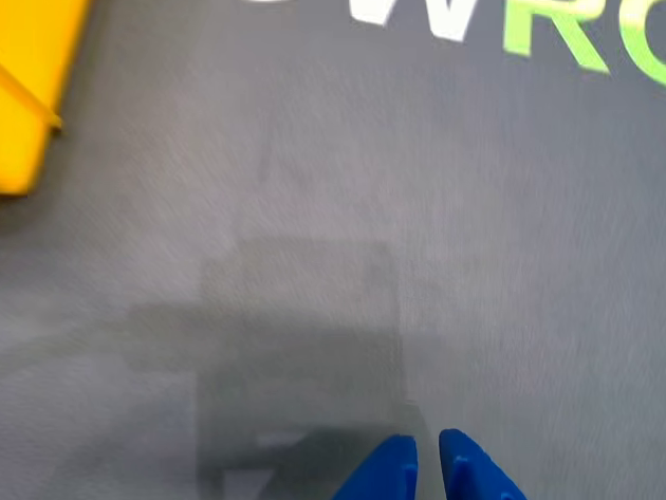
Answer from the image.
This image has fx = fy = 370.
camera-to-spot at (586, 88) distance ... 169 mm.
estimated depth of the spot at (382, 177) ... 147 mm.
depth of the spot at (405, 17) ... 164 mm.
